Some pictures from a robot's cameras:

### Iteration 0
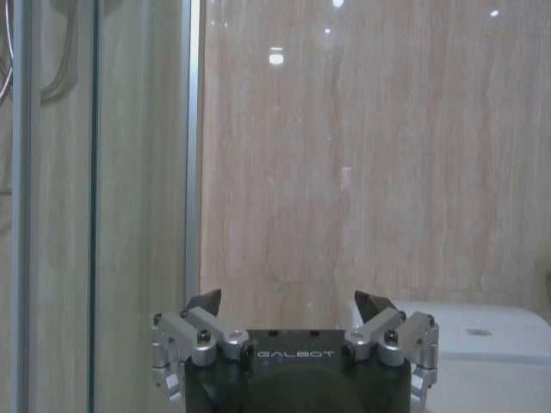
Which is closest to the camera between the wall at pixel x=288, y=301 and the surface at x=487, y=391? the surface at x=487, y=391
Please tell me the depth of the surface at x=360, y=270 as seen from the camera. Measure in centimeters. 74.8 cm
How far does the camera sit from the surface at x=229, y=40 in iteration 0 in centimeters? 76.3 cm
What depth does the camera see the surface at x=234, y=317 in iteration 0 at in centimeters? 75.5 cm

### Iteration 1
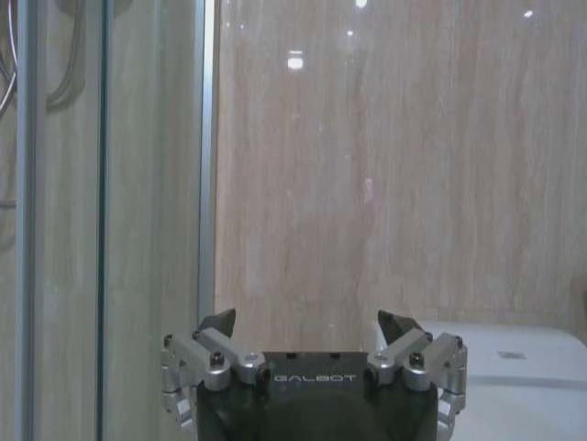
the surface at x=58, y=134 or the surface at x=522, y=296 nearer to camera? the surface at x=58, y=134
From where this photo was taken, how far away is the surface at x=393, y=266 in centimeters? 74.6 cm

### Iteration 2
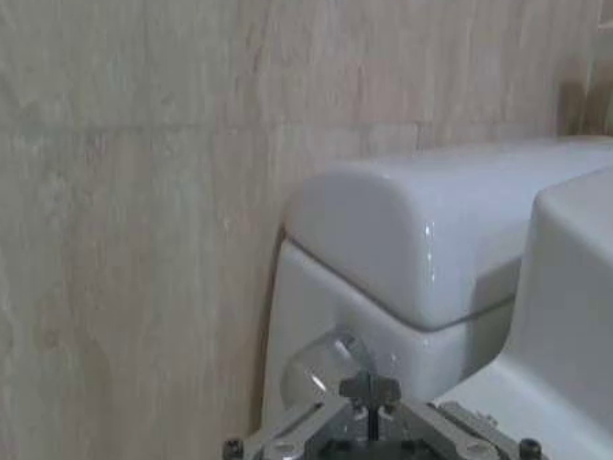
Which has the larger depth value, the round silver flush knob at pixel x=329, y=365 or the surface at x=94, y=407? the surface at x=94, y=407
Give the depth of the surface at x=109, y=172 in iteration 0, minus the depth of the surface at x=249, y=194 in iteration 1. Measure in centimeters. -36.8 cm

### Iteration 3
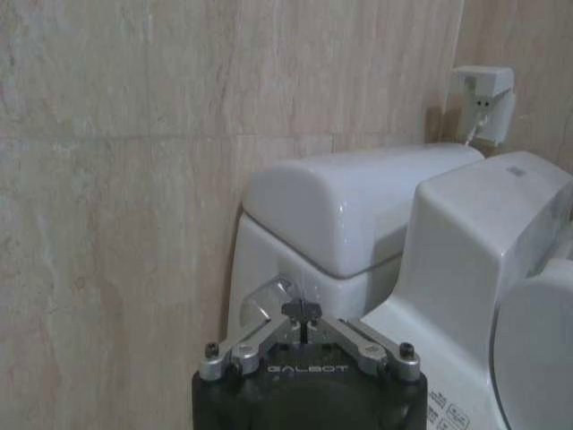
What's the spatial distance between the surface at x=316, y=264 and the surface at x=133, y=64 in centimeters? 21.2 cm
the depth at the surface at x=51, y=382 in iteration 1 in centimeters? 33.7 cm
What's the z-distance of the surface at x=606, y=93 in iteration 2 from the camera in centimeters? 74.2 cm
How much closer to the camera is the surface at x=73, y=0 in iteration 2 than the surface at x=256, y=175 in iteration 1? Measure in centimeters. 47.6 cm
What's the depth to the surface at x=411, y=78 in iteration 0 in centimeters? 73.1 cm
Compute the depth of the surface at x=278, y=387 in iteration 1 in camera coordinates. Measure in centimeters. 12.5 cm
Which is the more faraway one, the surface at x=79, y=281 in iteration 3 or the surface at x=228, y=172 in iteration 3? the surface at x=228, y=172 in iteration 3
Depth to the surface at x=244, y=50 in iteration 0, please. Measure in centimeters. 76.1 cm
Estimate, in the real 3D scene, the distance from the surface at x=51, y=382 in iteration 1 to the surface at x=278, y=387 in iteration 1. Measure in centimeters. 35.6 cm
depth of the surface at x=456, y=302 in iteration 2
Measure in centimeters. 25.7 cm
